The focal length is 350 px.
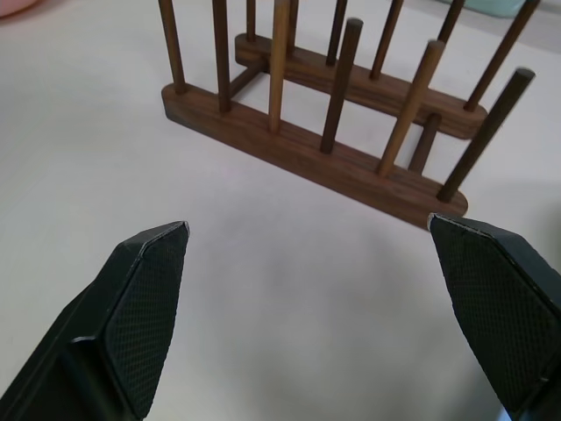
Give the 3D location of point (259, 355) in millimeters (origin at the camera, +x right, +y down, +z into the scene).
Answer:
(-7, 65, 155)

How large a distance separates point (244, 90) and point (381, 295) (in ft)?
0.635

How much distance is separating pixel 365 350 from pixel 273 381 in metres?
0.044

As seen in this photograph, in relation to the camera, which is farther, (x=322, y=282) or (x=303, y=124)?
(x=303, y=124)

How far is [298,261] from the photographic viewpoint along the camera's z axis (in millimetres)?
184

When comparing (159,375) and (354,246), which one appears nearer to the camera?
(159,375)

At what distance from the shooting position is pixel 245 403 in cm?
14.3

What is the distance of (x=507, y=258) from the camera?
70 millimetres

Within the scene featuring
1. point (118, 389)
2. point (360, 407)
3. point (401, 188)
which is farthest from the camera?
point (401, 188)

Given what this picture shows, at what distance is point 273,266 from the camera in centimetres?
18.2

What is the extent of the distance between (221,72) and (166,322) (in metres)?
0.172

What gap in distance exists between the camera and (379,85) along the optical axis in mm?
270

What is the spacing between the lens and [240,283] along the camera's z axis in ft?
0.572

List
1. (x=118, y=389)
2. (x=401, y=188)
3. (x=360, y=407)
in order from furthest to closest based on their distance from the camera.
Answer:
(x=401, y=188), (x=360, y=407), (x=118, y=389)

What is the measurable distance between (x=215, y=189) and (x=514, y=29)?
21.8 centimetres

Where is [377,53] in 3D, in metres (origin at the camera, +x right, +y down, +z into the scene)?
(0.078, -0.119, 0.261)

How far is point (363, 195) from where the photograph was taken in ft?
0.692

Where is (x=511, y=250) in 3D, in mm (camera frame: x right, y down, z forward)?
(49, 8, 71)

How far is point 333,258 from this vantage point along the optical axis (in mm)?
187

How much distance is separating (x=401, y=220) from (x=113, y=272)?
0.584 feet

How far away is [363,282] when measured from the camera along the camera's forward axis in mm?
177

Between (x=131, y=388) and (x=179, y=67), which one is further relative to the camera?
(x=179, y=67)

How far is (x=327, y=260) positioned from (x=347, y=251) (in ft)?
0.044
